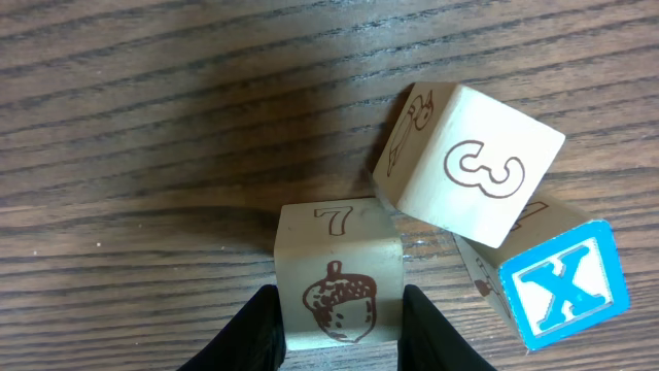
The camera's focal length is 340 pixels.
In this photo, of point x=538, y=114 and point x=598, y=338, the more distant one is point x=598, y=338.
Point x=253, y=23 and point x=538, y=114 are 8.8 cm apart.
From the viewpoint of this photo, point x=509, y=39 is 9.5 cm away.
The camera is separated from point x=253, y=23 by 8.8 cm.
